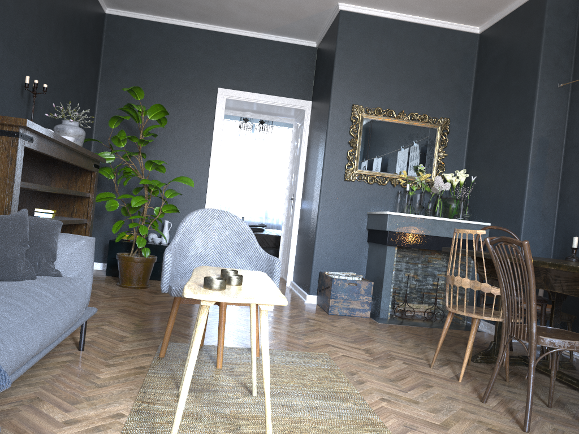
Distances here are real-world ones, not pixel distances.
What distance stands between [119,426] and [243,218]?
29.9 ft

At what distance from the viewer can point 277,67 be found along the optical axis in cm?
607

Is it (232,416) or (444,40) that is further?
(444,40)

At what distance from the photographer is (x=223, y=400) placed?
2.10 m

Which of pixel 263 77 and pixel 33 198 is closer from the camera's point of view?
pixel 33 198

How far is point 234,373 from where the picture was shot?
2486mm

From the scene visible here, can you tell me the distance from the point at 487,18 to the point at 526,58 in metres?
0.87

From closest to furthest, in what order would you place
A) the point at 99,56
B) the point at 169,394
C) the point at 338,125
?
the point at 169,394
the point at 338,125
the point at 99,56

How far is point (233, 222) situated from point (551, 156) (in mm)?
2841

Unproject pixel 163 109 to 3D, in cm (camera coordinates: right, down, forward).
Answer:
(-118, -108, 468)

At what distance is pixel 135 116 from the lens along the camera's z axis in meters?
4.81

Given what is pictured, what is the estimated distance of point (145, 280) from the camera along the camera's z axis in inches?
188

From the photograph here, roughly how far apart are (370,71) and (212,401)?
12.9 feet

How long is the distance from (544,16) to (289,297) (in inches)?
135

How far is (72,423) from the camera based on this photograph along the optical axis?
1.74 meters

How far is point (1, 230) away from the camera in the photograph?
2.00 metres

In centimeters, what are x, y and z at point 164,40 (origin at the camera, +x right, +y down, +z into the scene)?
(-147, -216, 587)

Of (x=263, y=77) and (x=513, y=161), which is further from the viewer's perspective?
(x=263, y=77)

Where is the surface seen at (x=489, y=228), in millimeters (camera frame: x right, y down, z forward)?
(1518, 23, 3798)

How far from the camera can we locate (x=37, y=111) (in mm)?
4018

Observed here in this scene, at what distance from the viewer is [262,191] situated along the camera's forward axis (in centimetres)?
1063

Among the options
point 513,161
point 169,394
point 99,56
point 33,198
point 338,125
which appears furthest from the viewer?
point 99,56

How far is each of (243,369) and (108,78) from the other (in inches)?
175
